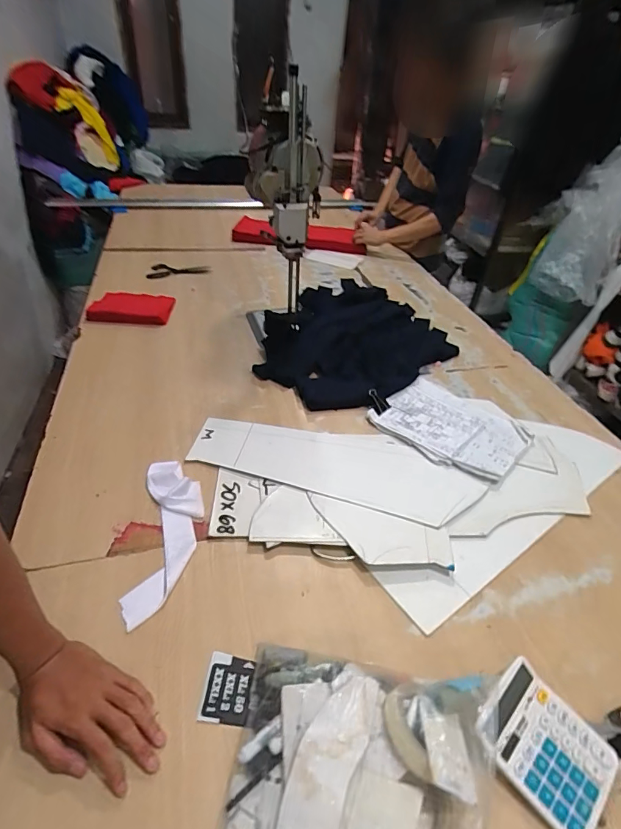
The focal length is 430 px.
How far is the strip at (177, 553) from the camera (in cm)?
69.4
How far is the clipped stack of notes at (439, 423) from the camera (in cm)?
92.2
